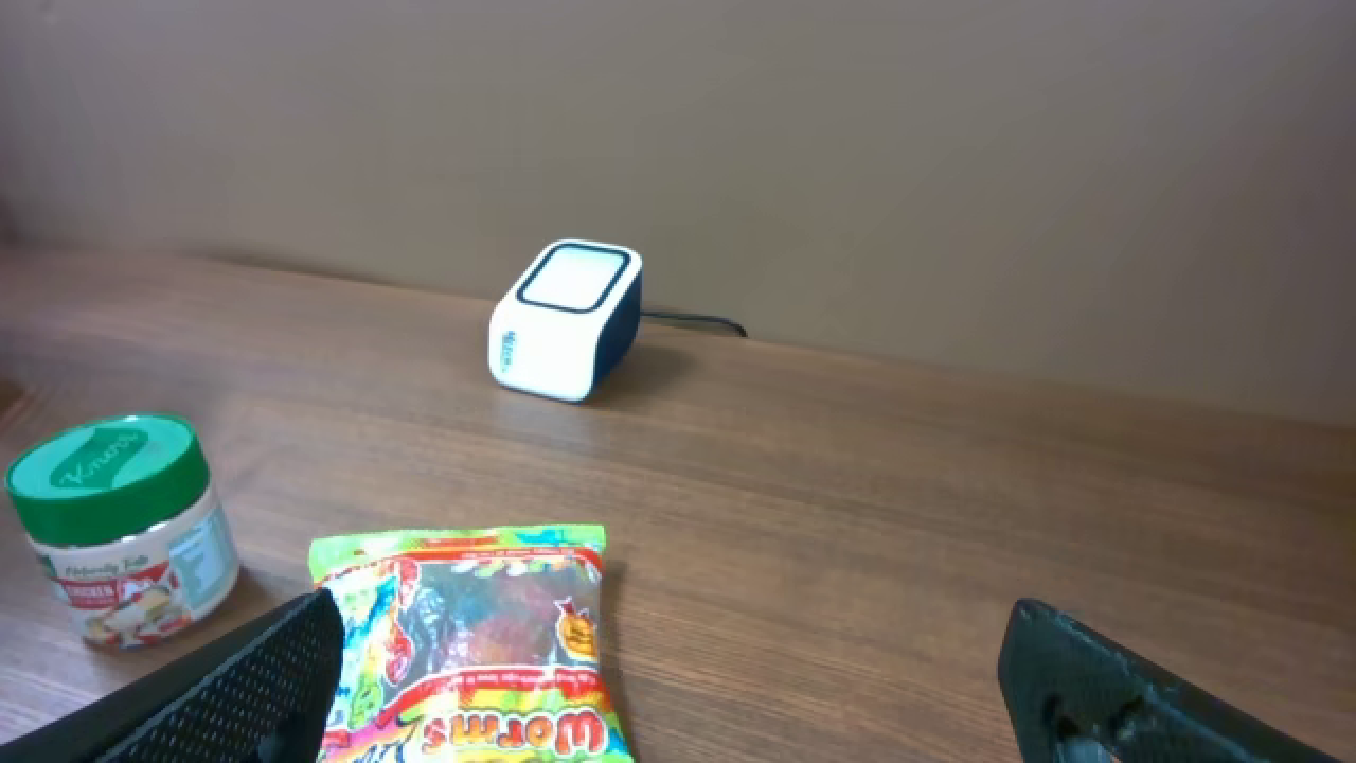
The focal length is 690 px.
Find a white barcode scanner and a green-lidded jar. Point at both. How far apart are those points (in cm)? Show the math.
White barcode scanner: at (566, 314), depth ≈ 50.3 cm
Green-lidded jar: at (111, 484), depth ≈ 27.1 cm
Difference across the image ≈ 17.2 cm
Depth difference = 50.3 - 27.1 = 23.2 cm
Total distance = √(difference across the image² + depth difference²) = √(17.2² + 23.2²) = 28.9 cm
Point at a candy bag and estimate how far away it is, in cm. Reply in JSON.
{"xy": [469, 602], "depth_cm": 28.7}
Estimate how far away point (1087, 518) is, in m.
0.41
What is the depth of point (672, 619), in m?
0.33
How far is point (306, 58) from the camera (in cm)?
62.9
